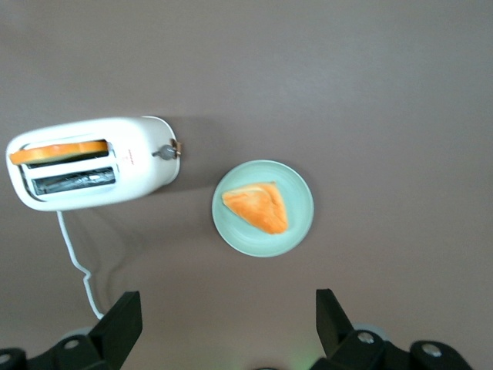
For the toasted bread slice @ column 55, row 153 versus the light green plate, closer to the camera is the toasted bread slice.
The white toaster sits 43.6 cm from the camera.
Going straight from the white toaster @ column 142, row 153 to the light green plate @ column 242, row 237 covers 27.7 cm.
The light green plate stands 1.7 cm high.
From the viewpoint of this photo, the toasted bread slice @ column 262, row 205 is 56.5 cm away.
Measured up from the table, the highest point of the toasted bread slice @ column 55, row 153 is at 21.8 cm.
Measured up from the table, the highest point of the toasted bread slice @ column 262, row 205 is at 4.7 cm.
